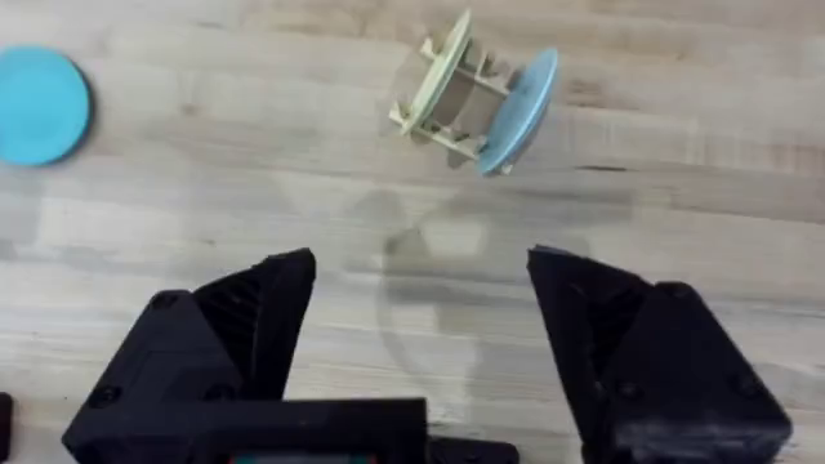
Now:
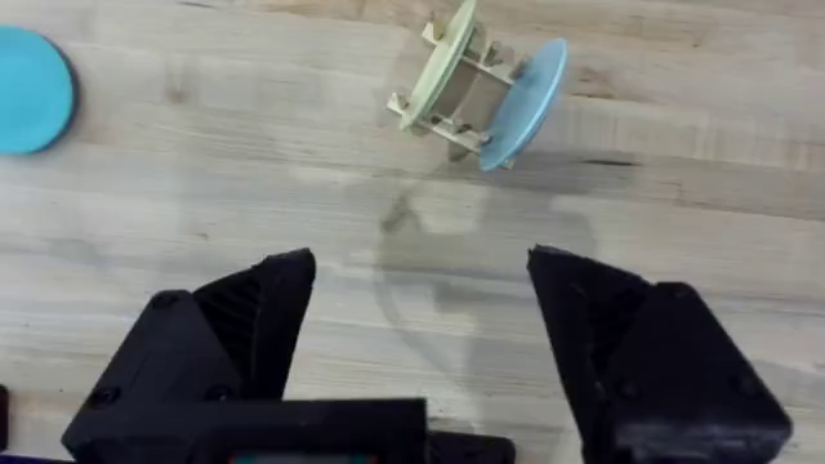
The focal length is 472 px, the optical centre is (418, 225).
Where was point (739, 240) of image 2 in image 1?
[732, 242]
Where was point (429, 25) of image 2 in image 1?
[428, 40]
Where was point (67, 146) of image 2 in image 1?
[81, 157]
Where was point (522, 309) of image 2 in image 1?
[522, 312]
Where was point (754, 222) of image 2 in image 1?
[747, 225]
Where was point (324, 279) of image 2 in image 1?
[325, 281]
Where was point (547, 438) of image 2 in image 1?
[551, 444]
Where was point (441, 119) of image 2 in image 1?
[440, 127]
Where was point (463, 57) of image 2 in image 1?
[459, 69]
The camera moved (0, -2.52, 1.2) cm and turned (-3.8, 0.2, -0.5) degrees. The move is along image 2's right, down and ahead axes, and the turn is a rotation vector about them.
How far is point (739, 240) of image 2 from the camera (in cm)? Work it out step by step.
In image 1: (732, 242)
Lens distortion: small
Without the rotation = (732, 242) rotated by (3.8, -0.2, 0.5) degrees = (729, 213)
Parallax in y = 213 - 240 = -27 px
Pixels from centre = 213 - 225 = -12 px
Depth = (focal length * move down - pixels from centre * move ahead) / parallax = (472 * (-2.52) - (-12) * 1.2) / (-27) = (-1189.44 - (-14.4)) / (-27) = -1175.04 / (-27) = 43.5 cm
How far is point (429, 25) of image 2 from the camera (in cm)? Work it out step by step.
In image 1: (428, 40)
Lens distortion: small
Without the rotation = (428, 40) rotated by (3.8, -0.2, 0.5) degrees = (428, 3)
Parallax in y = 3 - 25 = -22 px
Pixels from centre = 3 - 225 = -222 px
Depth = (focal length * move down - pixels from centre * move ahead) / parallax = (472 * (-2.52) - (-222) * 1.2) / (-22) = (-1189.44 - (-266.4)) / (-22) = -923.04 / (-22) = 42.0 cm
